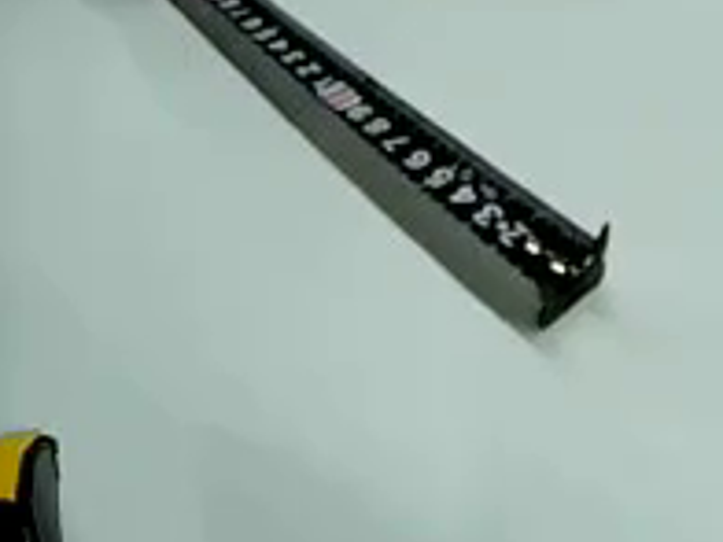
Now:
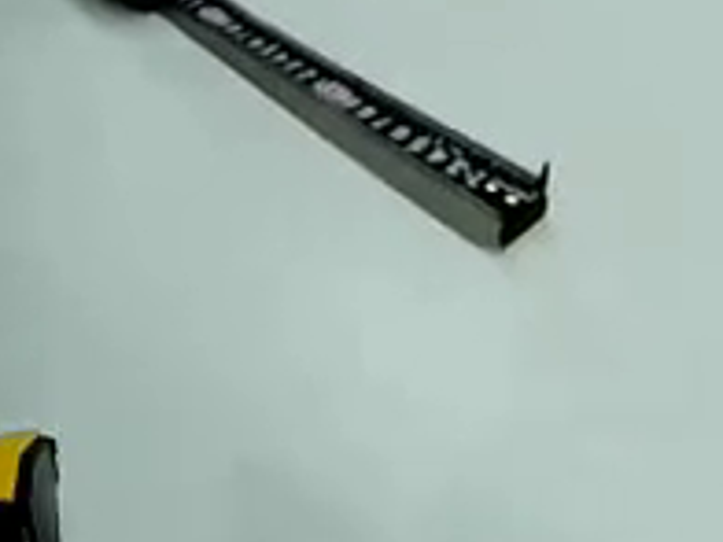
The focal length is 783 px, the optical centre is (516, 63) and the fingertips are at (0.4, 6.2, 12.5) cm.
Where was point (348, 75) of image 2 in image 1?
[358, 75]
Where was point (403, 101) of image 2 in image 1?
[424, 115]
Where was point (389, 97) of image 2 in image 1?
[406, 108]
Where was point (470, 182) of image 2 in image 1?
[496, 229]
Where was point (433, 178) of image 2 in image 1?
[450, 219]
